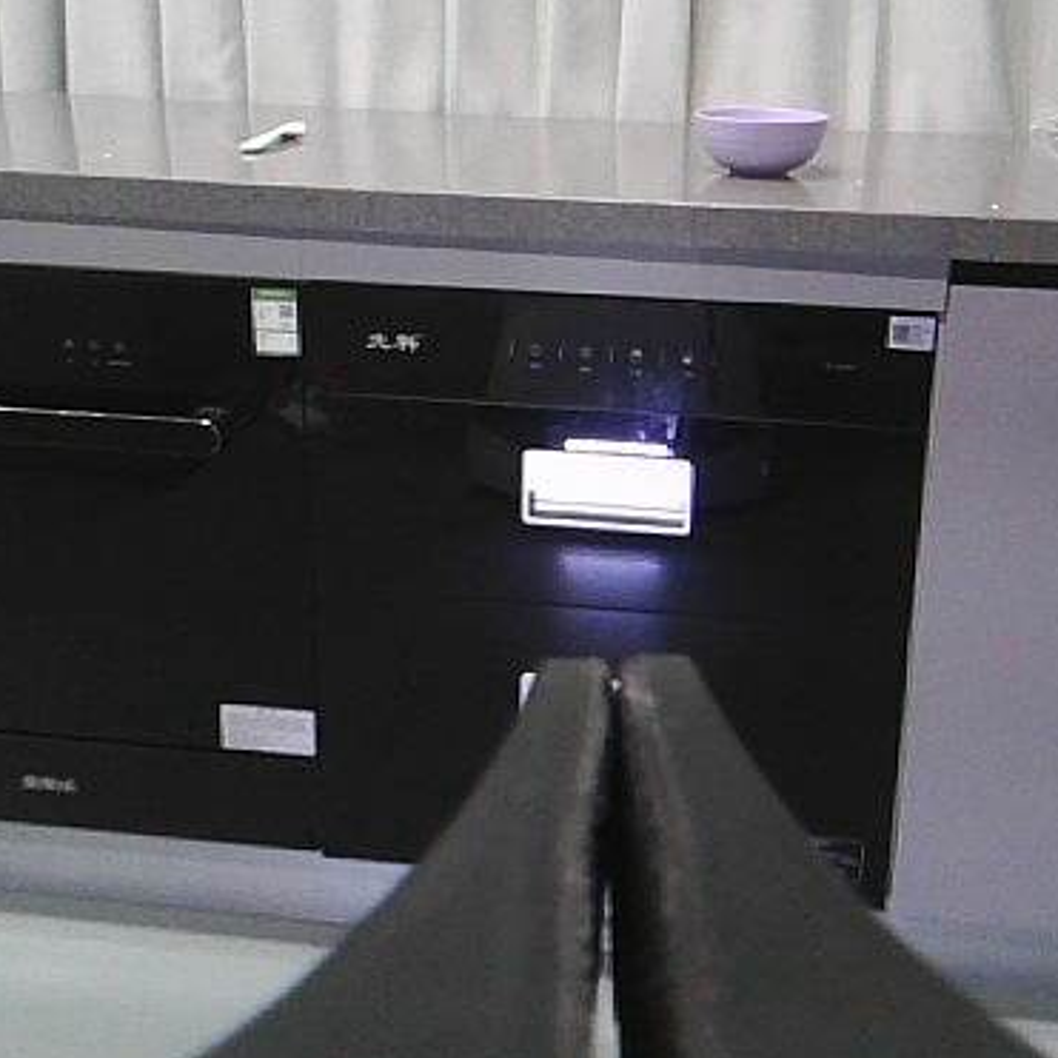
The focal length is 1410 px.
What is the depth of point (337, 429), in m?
1.34
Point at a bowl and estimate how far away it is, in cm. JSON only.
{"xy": [757, 141], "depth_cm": 133.7}
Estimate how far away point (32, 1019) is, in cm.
140.8
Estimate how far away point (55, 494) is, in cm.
139.4
